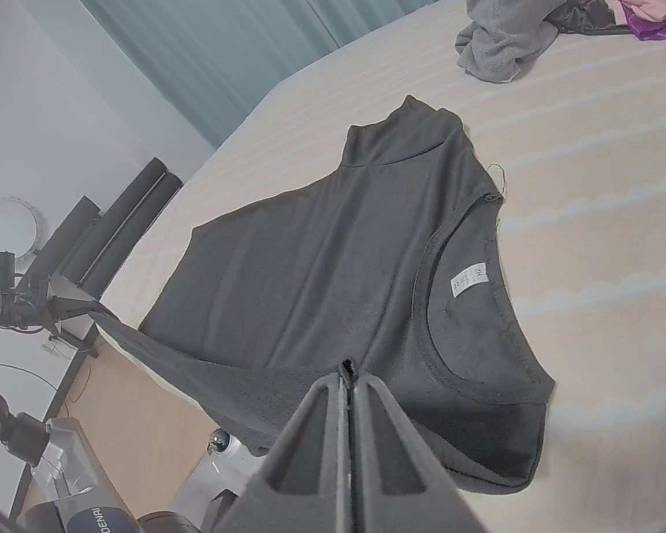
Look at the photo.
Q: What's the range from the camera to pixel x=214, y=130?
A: 2.396m.
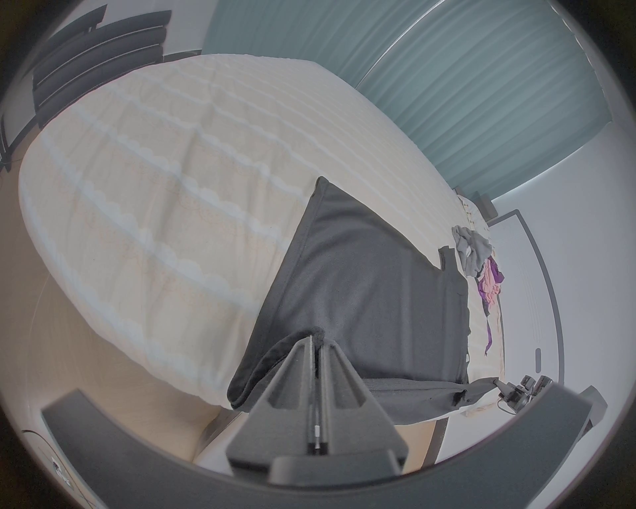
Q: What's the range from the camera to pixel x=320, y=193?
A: 0.244m.
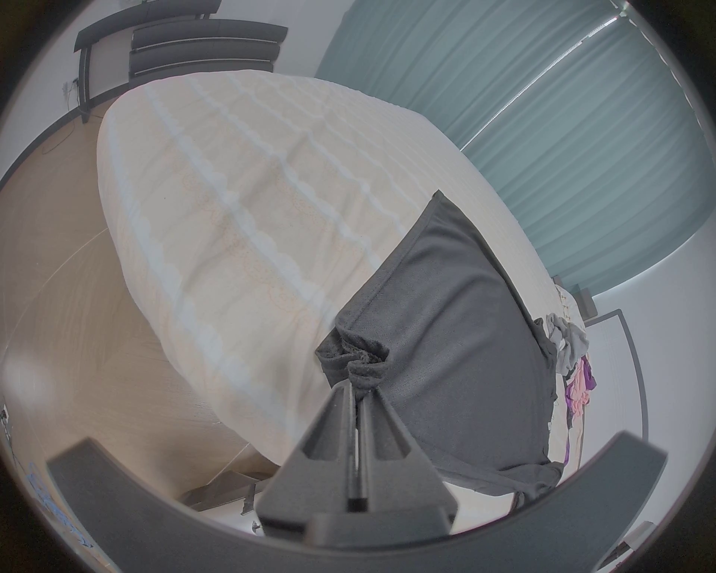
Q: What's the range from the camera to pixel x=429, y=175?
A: 0.390m.
